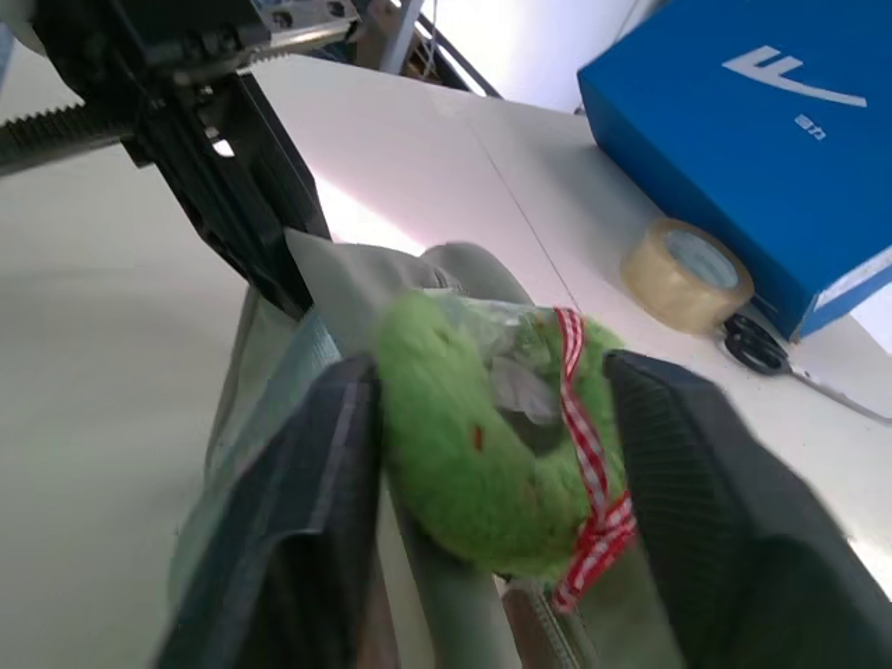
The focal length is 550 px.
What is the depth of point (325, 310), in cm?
13.7
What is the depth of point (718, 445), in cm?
6.7
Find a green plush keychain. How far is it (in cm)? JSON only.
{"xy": [478, 445], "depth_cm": 8.8}
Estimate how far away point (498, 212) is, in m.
0.492
